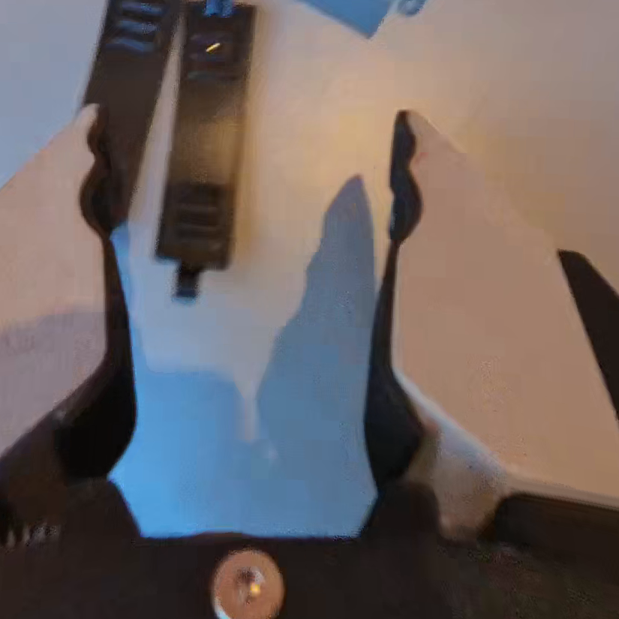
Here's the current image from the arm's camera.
Q1. From the camera's point of view, which is nearer: the surface at (83, 473) or the surface at (320, 472)?
A1. The surface at (83, 473) sits closer.

Q2. Is the surface at (347, 463) more distant from the camera than 50 cm? Answer yes or no.
A2. No

Q3. How far is the surface at (299, 523) from where the picture was taken? Measure in centimeters.
A3. The camera is 19.7 cm from the surface at (299, 523).

Q4. What distance separates the surface at (0, 485) from the camera? Measure in centimeters.
A4. Close to 6.5 cm.

Q5. If I'm looking through this camera, how far away is the surface at (181, 231)? Measure in centimeters.
A5. 18.1 cm or so.

Q6. Less than 10 cm between the lens and the surface at (209, 479)? Answer yes or no.
A6. No

